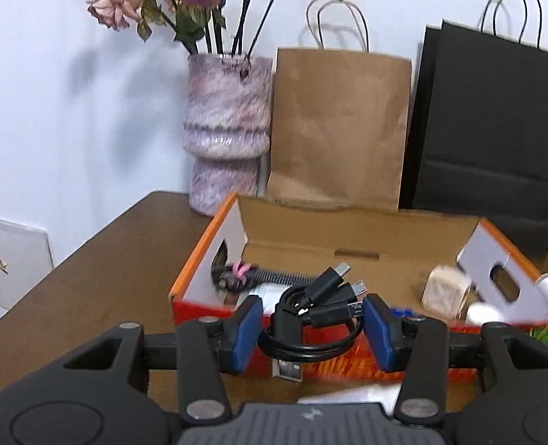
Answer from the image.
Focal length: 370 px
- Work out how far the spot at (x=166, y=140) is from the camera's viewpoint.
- 64.0 centimeters
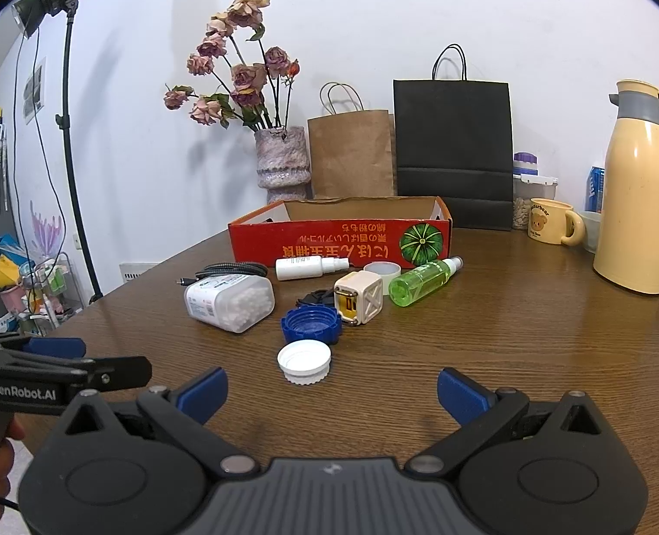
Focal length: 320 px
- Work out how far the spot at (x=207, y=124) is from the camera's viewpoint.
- 65.7 centimeters
